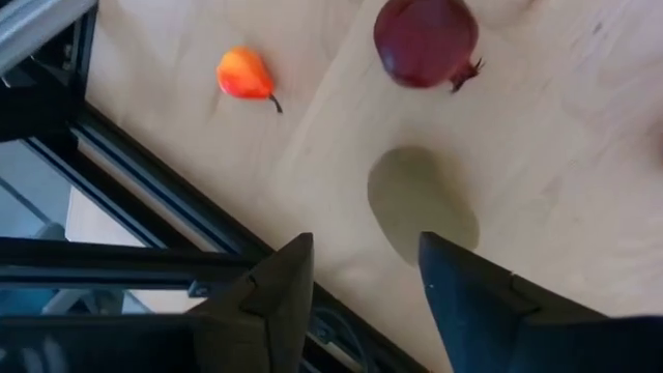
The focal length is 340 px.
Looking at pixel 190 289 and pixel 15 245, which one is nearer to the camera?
pixel 15 245

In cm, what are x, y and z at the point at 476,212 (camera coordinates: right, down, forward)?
(8.7, 1.5, 20.3)

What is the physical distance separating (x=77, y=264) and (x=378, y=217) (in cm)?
18.4

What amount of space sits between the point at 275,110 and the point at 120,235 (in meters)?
0.213

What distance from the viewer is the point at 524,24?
163mm

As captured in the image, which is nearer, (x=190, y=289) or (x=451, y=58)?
(x=451, y=58)

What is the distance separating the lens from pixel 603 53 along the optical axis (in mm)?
156

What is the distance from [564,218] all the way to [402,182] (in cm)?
9.2

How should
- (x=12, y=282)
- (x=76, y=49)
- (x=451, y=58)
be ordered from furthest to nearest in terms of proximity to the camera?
(x=76, y=49), (x=12, y=282), (x=451, y=58)

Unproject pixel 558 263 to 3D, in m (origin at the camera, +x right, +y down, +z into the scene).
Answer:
(0.133, 0.044, 0.195)

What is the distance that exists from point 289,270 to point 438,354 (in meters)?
0.219

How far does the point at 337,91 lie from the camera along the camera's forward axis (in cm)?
20.9

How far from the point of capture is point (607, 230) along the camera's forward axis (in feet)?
0.592

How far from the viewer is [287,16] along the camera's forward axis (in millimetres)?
203

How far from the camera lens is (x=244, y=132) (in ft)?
0.797

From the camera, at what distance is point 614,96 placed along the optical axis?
0.160m

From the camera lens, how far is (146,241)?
0.296 metres
